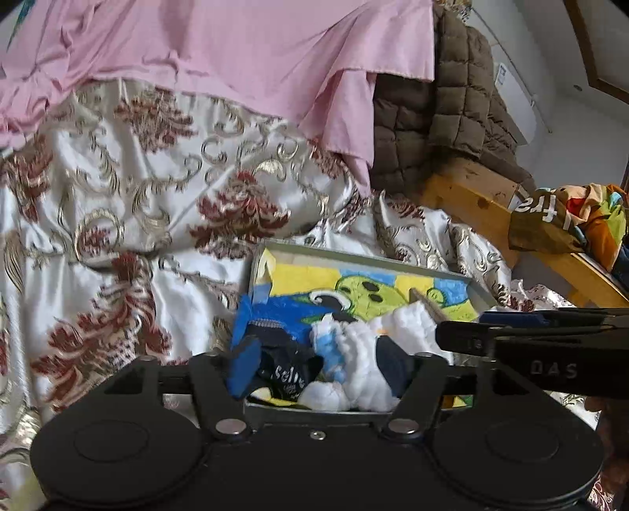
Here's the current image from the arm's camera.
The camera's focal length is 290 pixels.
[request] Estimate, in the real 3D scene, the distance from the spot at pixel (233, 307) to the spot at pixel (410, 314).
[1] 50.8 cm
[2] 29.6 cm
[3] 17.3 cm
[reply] [3] 17.3 cm
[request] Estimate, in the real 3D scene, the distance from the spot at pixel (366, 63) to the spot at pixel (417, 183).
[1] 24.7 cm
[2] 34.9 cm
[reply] [2] 34.9 cm
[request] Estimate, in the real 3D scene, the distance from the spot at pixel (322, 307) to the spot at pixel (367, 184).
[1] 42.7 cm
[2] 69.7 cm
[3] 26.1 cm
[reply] [1] 42.7 cm
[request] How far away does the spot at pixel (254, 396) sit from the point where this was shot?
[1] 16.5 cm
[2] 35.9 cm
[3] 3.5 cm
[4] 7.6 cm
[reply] [1] 16.5 cm
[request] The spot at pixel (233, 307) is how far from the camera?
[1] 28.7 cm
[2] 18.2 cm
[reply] [1] 28.7 cm
